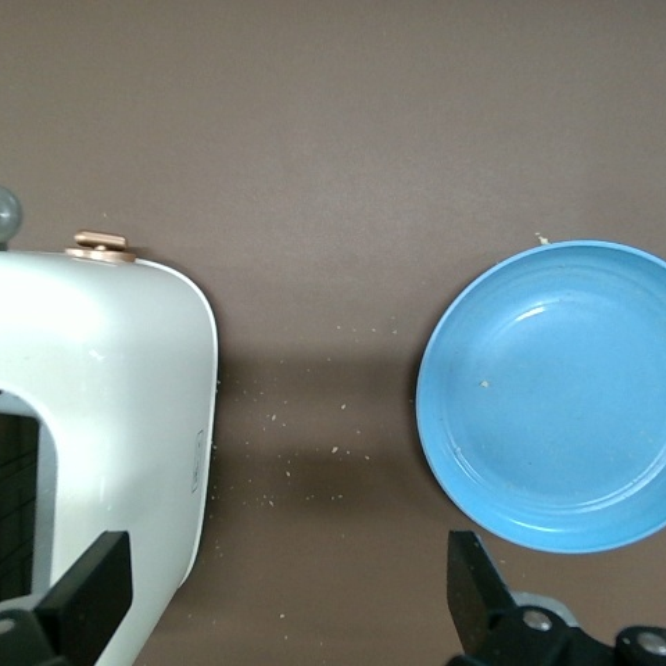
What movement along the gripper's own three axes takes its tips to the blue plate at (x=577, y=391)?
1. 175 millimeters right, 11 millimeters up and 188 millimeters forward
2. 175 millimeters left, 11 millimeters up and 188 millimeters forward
1
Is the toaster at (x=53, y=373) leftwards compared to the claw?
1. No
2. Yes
2
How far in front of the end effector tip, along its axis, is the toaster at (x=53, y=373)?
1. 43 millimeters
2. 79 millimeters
1
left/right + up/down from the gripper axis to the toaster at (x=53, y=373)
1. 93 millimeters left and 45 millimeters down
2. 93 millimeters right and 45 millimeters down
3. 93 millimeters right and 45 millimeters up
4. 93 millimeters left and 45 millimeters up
4
